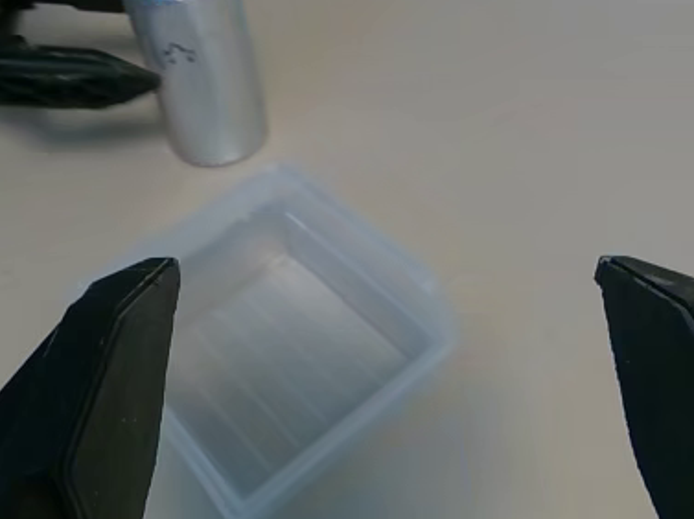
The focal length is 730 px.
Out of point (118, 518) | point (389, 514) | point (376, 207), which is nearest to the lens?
point (118, 518)

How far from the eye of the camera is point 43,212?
33.2 cm

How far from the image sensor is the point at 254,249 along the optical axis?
11.51 inches

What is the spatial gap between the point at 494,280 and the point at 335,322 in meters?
0.063

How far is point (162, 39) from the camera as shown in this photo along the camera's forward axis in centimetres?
29.8

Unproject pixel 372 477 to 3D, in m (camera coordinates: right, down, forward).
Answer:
(0.008, 0.069, 0.232)

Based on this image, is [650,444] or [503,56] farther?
[503,56]

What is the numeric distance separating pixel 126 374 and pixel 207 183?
0.793 feet

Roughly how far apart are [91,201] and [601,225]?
22.4 centimetres

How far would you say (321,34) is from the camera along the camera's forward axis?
403mm

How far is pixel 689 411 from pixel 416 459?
15.0 cm

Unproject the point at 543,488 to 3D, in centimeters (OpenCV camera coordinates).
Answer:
(6.0, 7.0, 22.4)

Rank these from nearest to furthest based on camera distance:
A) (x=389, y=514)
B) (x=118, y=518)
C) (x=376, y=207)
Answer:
(x=118, y=518), (x=389, y=514), (x=376, y=207)

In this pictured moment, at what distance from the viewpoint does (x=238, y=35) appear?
12.21 inches

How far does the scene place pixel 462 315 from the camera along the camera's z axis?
270 mm

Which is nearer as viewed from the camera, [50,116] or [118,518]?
[118,518]

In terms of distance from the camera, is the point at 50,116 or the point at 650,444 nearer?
the point at 650,444

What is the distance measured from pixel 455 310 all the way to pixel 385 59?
166 millimetres

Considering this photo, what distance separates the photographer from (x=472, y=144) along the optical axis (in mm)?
330

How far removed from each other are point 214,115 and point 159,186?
4.3 centimetres

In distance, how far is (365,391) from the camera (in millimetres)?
256

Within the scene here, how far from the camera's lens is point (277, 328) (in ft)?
0.912

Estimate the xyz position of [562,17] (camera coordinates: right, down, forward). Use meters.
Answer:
(0.115, -0.130, 0.385)
